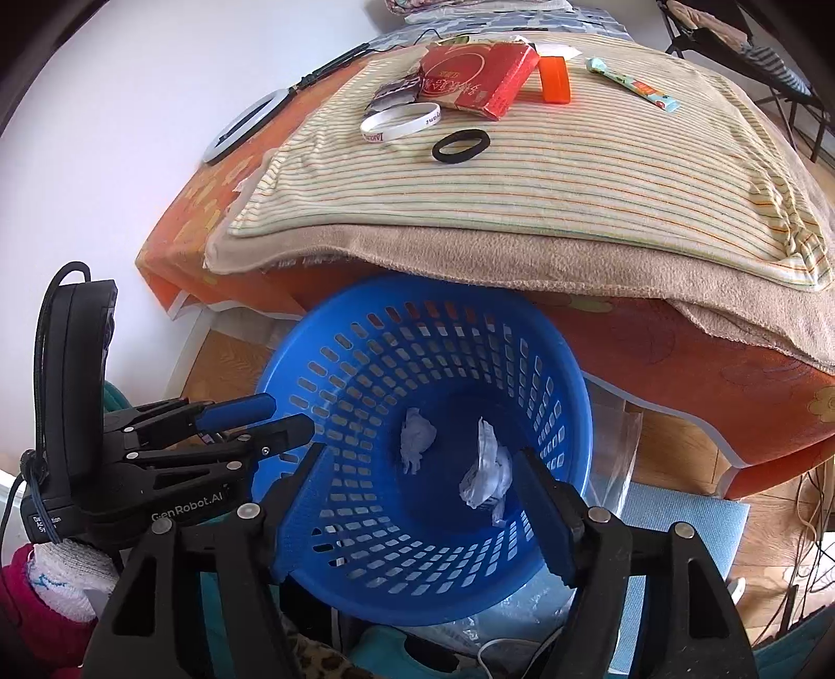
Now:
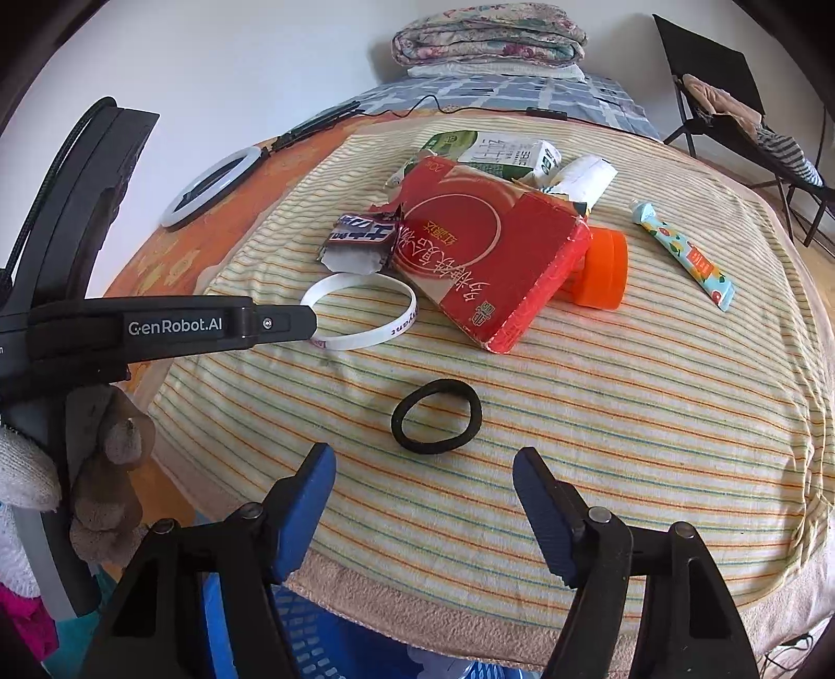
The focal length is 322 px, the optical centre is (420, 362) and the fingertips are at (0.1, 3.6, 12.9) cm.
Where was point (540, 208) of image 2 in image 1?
[506, 46]
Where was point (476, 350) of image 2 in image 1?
[482, 120]
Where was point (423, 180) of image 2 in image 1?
[434, 56]
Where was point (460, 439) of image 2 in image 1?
[477, 148]
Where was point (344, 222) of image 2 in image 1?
[383, 88]
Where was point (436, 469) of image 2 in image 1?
[465, 167]
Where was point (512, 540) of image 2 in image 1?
[525, 188]
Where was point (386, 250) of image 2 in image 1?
[416, 91]
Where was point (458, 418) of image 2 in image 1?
[475, 143]
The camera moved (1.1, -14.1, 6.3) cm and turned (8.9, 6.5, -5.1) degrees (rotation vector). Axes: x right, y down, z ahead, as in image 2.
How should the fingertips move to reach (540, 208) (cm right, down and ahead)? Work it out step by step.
In image 1: (506, 46)
Lens distortion: too large to triangulate
Depth by eye ≈ 13.0 cm
Right of the camera ≈ 5.6 cm
Down from the camera ≈ -7.2 cm
Offset = (right, down, depth) - fingertips = (5.6, -7.2, 13.0) - (0.1, 3.6, 12.9) = (5.5, -10.8, 0.1) cm
Between the fingers? no
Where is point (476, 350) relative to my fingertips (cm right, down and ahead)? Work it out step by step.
In image 1: (482, 120)
Lens distortion: too large to triangulate
Depth by eye ≈ 15.8 cm
Right of the camera = (x - centre x) × depth / focal length = (476 - 420) × 15.8 / 322 = 2.7 cm
Down from the camera = (y - centre y) × depth / focal length = (350 - 362) × 15.8 / 322 = -0.6 cm
Offset = (right, down, depth) - fingertips = (2.7, -0.6, 15.8) - (0.1, 3.6, 12.9) = (2.6, -4.2, 2.9) cm
Between the fingers? no
